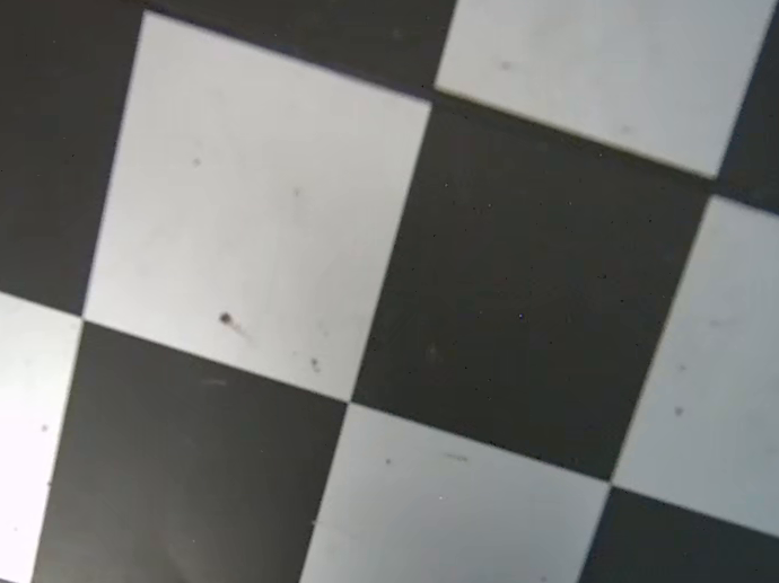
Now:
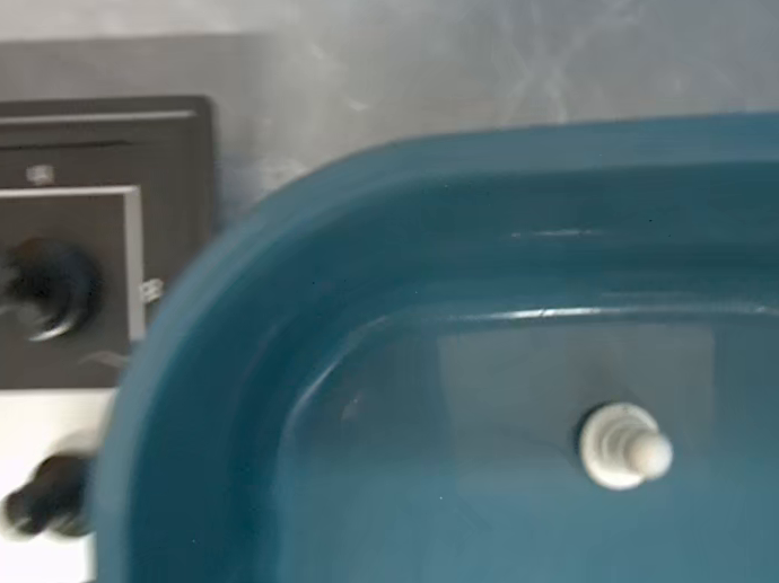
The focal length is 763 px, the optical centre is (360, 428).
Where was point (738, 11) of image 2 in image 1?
out of view
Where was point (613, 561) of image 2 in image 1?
out of view
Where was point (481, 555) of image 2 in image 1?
out of view
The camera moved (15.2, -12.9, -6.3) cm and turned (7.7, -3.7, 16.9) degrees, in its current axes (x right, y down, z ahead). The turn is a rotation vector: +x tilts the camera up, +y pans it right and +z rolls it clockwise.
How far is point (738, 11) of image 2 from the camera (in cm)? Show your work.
Same point in image 1: out of view, so can't triangulate
Depth: about 15.5 cm
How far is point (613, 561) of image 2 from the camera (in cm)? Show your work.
Same point in image 1: out of view, so can't triangulate
Depth: about 16.0 cm
